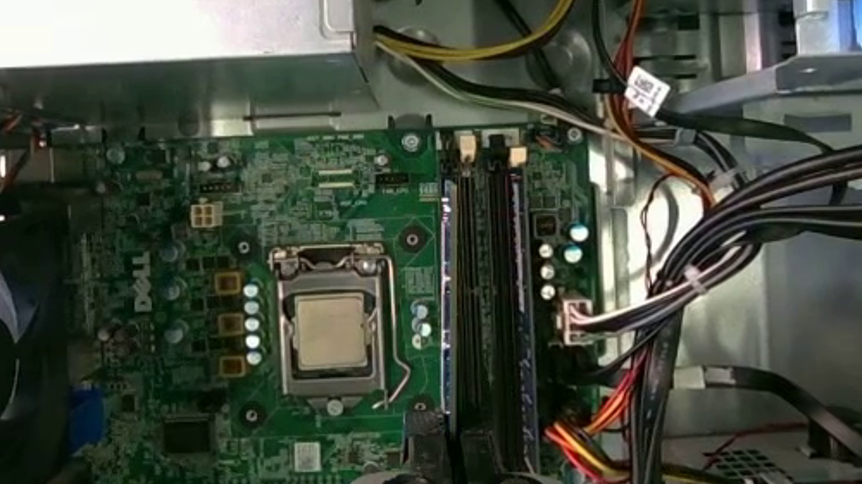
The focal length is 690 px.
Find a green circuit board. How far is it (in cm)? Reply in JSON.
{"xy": [180, 310], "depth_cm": 30.2}
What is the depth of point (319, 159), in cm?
30.4
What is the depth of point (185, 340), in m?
0.302
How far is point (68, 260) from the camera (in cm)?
30.2
